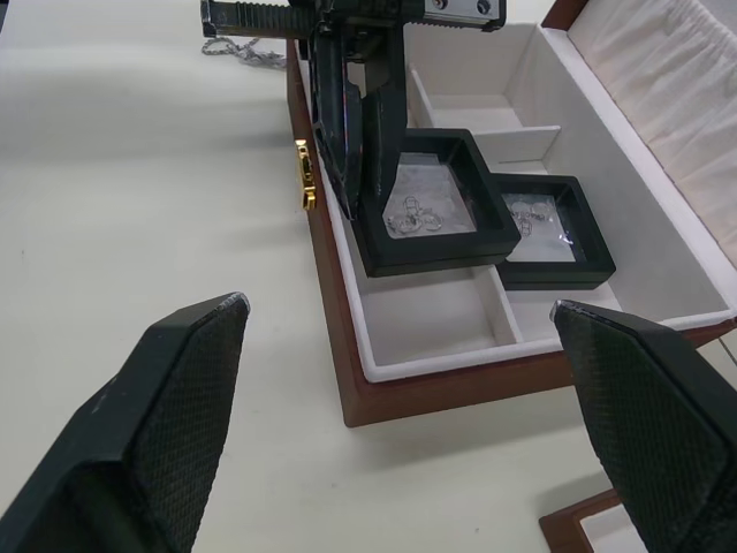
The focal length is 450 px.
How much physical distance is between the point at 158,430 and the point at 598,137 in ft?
0.892

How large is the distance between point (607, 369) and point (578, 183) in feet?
0.710

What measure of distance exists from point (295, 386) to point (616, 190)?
0.201 m

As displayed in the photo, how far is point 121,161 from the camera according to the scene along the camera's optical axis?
0.262 meters

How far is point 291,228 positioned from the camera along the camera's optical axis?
0.252 m

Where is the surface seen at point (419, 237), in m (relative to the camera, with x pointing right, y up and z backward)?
(0.021, 0.014, -0.186)

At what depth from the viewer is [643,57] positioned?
9.86 inches

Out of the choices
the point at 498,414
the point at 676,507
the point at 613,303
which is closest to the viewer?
the point at 676,507

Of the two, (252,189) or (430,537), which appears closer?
(430,537)

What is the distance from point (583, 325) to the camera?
0.305 feet

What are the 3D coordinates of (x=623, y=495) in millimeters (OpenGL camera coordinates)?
(45, -39, -78)

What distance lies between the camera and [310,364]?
0.699 ft

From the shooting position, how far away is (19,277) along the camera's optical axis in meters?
0.216

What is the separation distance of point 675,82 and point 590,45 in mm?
72

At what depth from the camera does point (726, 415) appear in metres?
0.060

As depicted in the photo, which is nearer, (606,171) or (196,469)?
(196,469)

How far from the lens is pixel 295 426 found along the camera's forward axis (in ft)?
0.647

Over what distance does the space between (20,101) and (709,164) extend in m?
0.390

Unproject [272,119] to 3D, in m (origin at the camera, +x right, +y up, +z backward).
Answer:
(-0.063, 0.101, -0.297)

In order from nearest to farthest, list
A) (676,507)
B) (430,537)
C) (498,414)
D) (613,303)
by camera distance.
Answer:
1. (676,507)
2. (430,537)
3. (498,414)
4. (613,303)

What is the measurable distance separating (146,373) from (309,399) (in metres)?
0.146

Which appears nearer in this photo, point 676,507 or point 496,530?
point 676,507

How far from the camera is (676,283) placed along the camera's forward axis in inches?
8.48
